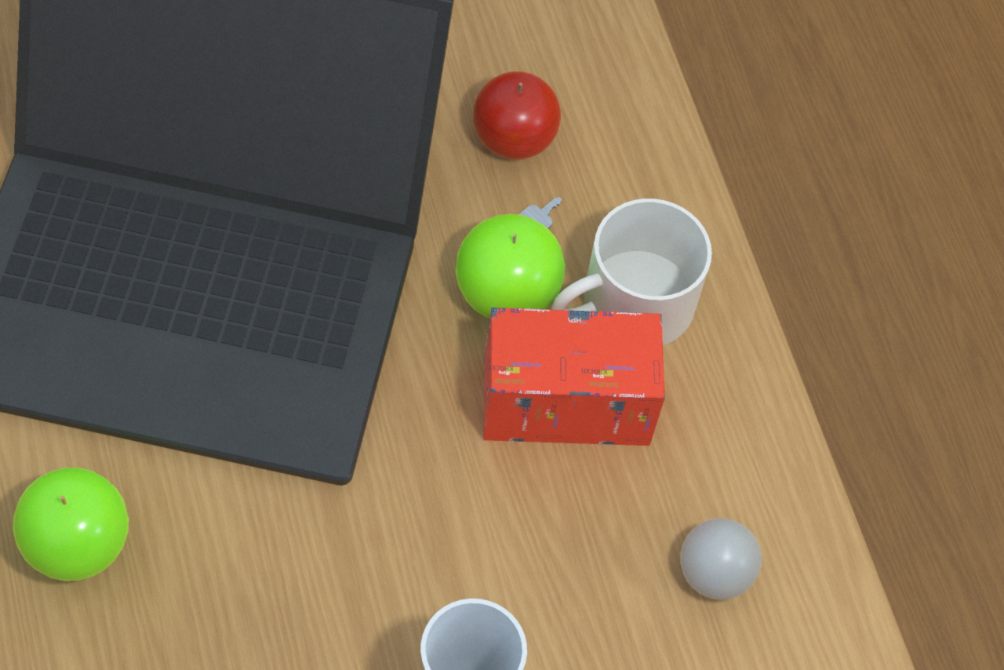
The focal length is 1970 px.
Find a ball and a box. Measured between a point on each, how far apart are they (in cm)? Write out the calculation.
Ball: pixel (721, 558), depth ≈ 135.2 cm
Box: pixel (572, 376), depth ≈ 138.2 cm
Offset in the image plane ≈ 16.0 cm
Depth offset = 138.2 - 135.2 = 3.0 cm
Distance = √(offset in the image plane² + depth offset²) = √(16.0² + 3.0²) = 16.3 cm
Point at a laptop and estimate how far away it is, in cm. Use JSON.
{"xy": [214, 219], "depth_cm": 150.1}
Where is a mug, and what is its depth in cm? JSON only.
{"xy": [645, 265], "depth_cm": 151.9}
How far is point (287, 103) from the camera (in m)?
1.46
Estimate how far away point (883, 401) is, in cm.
251.6
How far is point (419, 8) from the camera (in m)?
1.41
